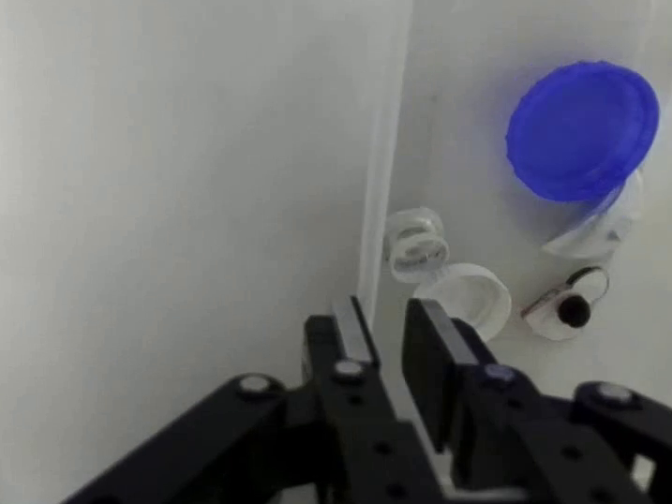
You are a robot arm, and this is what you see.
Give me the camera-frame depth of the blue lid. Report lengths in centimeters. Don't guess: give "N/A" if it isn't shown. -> 21.4
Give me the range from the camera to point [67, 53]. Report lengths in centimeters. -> 20.4
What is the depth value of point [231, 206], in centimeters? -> 23.1
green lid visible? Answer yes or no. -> no
